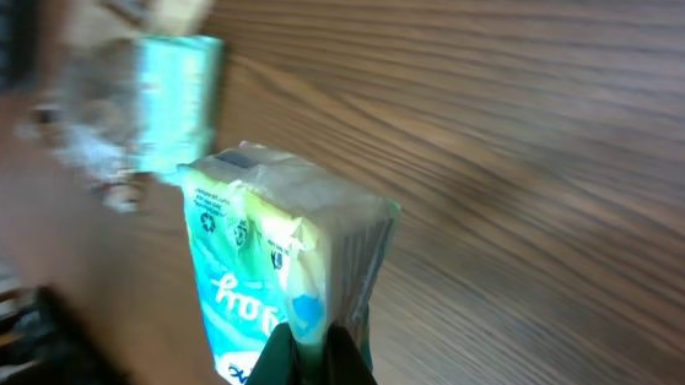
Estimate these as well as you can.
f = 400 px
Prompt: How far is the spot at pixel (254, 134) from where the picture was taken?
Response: From the look of it, the spot at pixel (254, 134) is 29.6 cm from the camera.

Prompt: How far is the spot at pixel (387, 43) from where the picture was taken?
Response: From the look of it, the spot at pixel (387, 43) is 23.5 cm from the camera.

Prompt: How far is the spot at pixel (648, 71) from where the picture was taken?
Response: From the look of it, the spot at pixel (648, 71) is 17.5 cm from the camera.

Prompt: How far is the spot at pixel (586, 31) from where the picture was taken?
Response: From the look of it, the spot at pixel (586, 31) is 18.5 cm from the camera.

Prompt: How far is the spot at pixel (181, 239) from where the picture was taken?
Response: From the look of it, the spot at pixel (181, 239) is 35.3 cm from the camera.

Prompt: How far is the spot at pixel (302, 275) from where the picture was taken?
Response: From the look of it, the spot at pixel (302, 275) is 7.9 cm from the camera.

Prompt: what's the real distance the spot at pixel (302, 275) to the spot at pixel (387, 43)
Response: The segment joining the spot at pixel (302, 275) and the spot at pixel (387, 43) has a length of 19.1 cm.

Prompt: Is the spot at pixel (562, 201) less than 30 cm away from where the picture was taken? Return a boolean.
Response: true

